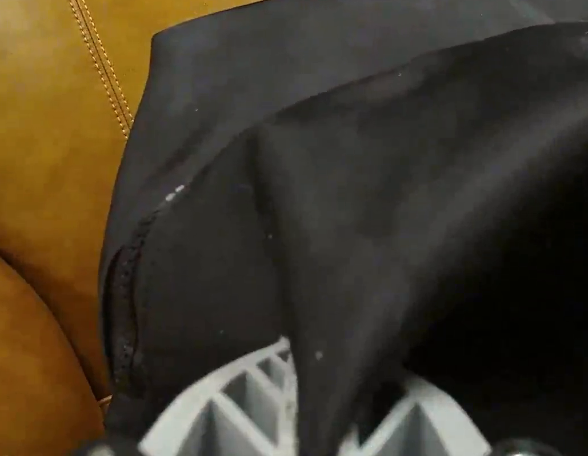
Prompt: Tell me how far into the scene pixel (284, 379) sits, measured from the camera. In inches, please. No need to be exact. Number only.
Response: 4

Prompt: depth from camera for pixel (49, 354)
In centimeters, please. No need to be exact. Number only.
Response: 36

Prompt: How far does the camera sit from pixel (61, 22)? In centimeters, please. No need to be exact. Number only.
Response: 46

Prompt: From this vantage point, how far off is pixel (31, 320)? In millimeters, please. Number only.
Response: 391

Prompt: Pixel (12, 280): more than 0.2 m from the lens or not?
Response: Yes.

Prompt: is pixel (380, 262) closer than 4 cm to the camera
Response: No.

